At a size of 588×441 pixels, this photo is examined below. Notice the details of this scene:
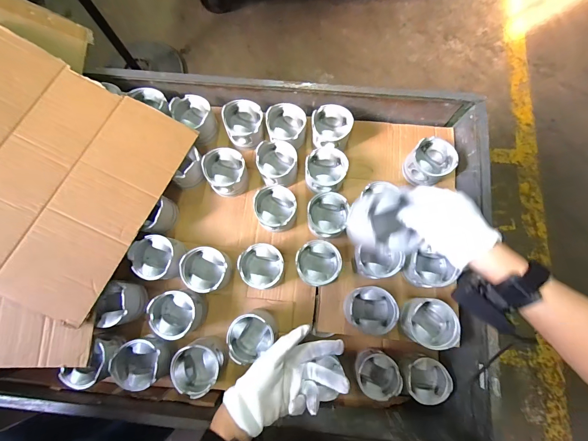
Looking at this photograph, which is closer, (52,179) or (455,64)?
(52,179)

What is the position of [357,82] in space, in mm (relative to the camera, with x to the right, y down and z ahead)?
(305, -663, 1387)

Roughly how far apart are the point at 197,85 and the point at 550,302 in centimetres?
75.1

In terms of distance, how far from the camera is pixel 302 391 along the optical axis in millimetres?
419

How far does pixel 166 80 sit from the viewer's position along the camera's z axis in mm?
683

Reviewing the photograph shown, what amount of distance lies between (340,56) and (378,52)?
0.18 meters

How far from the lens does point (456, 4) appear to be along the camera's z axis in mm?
1401

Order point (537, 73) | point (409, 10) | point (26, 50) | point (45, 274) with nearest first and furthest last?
point (45, 274) < point (26, 50) < point (537, 73) < point (409, 10)

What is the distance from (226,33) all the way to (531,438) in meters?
2.19

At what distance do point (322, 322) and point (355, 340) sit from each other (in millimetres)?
137

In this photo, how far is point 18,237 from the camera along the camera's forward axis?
1.798 ft

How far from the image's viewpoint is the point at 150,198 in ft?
2.00

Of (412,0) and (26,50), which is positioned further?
(412,0)

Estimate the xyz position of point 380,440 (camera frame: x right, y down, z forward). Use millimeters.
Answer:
(156, 397, 523)

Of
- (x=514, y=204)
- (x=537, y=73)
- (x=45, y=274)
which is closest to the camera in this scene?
(x=45, y=274)

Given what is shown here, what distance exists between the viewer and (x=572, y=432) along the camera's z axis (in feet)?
3.51

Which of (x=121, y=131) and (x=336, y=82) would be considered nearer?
(x=121, y=131)

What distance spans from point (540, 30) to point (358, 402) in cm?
184.9

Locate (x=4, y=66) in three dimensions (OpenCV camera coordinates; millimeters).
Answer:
(-591, -314, 590)

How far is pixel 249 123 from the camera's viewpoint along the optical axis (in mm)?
714

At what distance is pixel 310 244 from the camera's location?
2.002 ft

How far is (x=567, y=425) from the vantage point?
3.514 feet

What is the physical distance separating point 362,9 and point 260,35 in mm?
520
